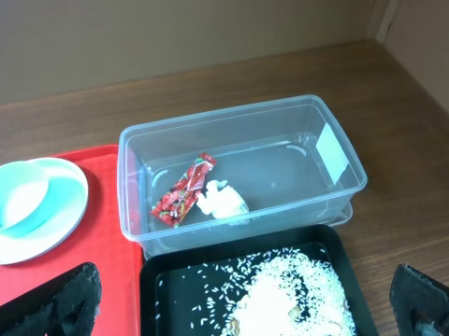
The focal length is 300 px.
1. Left of the end effector or right of it, where's the red wrapper @ <182, 192>?
Left.
2. How far away along the pointing direction is the red wrapper @ <182, 192> from the gripper fingertips?
13.4 inches.
